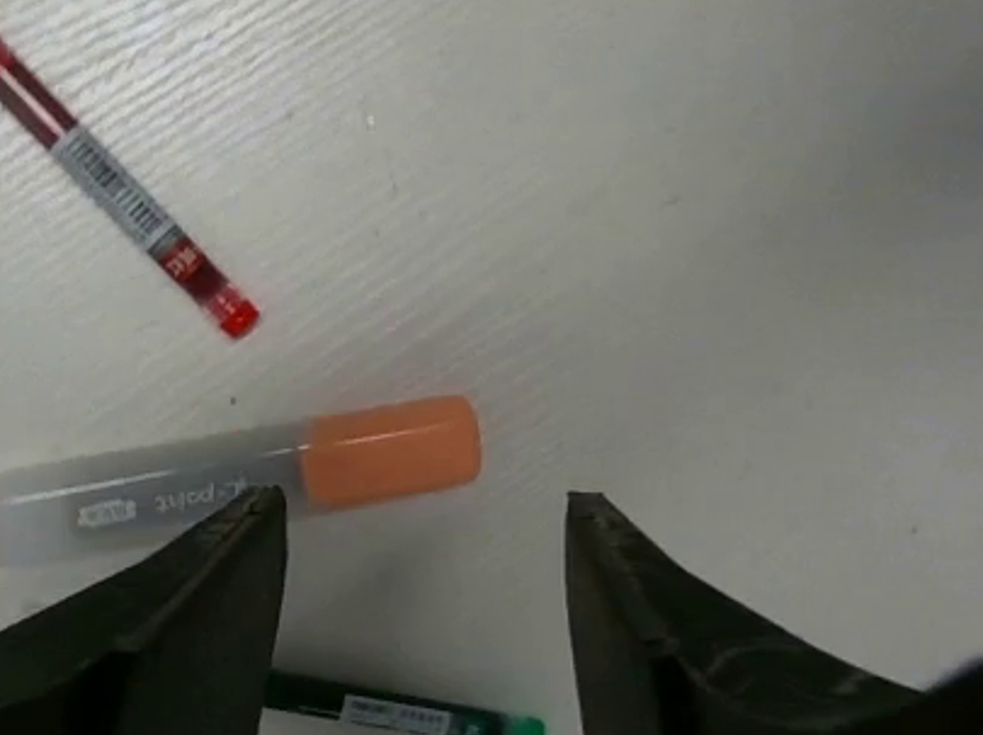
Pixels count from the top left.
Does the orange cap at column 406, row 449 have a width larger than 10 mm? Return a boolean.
True
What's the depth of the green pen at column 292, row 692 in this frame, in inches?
9.6 in
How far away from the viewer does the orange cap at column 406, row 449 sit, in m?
0.235 m
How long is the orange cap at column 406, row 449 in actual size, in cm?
4.4 cm
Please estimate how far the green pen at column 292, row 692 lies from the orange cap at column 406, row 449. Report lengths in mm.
70 mm
